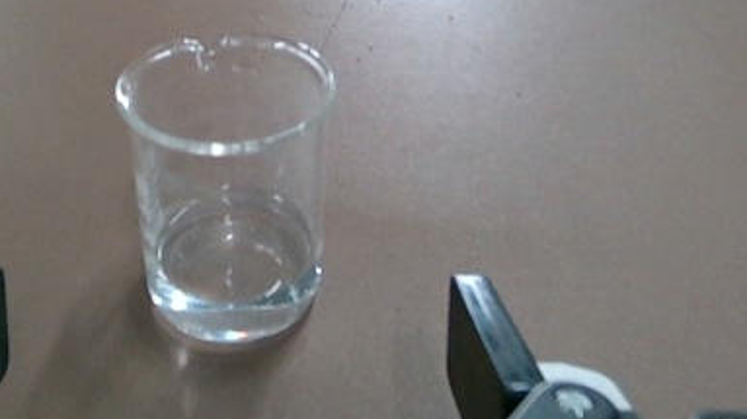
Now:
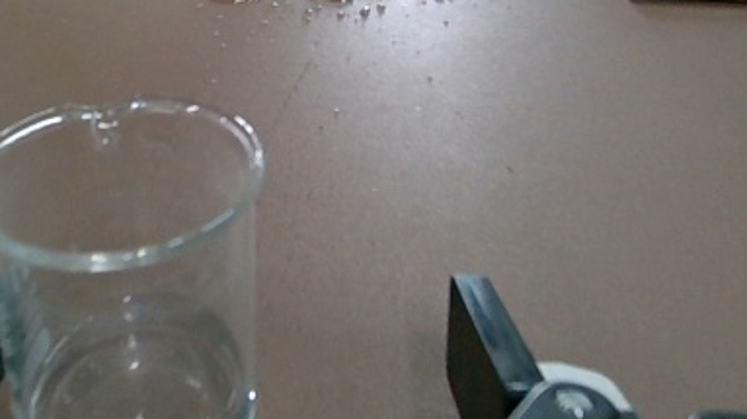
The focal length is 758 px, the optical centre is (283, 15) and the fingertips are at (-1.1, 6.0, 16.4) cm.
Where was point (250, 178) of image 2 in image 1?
[323, 95]
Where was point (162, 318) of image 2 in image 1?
[249, 204]
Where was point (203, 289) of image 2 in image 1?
[283, 180]
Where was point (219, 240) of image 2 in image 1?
[299, 141]
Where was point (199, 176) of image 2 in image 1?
[281, 94]
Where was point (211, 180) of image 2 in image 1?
[290, 97]
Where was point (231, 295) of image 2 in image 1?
[305, 183]
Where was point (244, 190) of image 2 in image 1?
[319, 104]
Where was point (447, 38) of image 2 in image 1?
out of view
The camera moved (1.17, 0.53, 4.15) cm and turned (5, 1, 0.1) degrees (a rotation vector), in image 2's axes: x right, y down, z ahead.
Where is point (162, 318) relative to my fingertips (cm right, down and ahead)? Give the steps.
Same point in image 1: (249, 204)
Lens distortion: small
Corrected for the turn = (249, 204) rotated by (-5, -1, -0.1) degrees = (235, 276)
Shift in x = 235 − 162 = 73 px
Pixels from centre = 235 − 283 = -48 px
Depth = (focal length × move right − pixels from centre × move ahead) / shift = (758 × 1.17 − (-48) × 4.15) / 73 = (886.86 − (-199.2)) / 73 = 1086.06 / 73 = 14.9 cm
Right of the camera = (x − centre x) × depth / focal length = (162 − 283) × 14.9 / 758 = -2.4 cm
Down from the camera = (y − centre y) × depth / focal length = (318 − 15) × 14.9 / 758 = 6.0 cm
Offset = (right, down, depth) − fingertips = (-2.4, 6.0, 14.9) − (-1.1, 6.0, 16.4) = (-1.3, 0.0, -1.5) cm
Between the fingers? yes
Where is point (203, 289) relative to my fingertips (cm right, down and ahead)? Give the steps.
Same point in image 1: (283, 180)
Lens distortion: small
Corrected for the turn = (283, 180) rotated by (-5, -1, -0.1) degrees = (270, 251)
Shift in x = 270 − 203 = 67 px
Pixels from centre = 270 − 283 = -13 px
Depth = (focal length × move right − pixels from centre × move ahead) / shift = (758 × 1.17 − (-13) × 4.15) / 67 = (886.86 − (-53.95)) / 67 = 940.81 / 67 = 14.0 cm
Right of the camera = (x − centre x) × depth / focal length = (203 − 283) × 14.0 / 758 = -1.5 cm
Down from the camera = (y − centre y) × depth / focal length = (289 − 15) × 14.0 / 758 = 5.1 cm
Offset = (right, down, depth) − fingertips = (-1.5, 5.1, 14.0) − (-1.1, 6.0, 16.4) = (-0.4, -0.9, -2.4) cm
Between the fingers? maybe
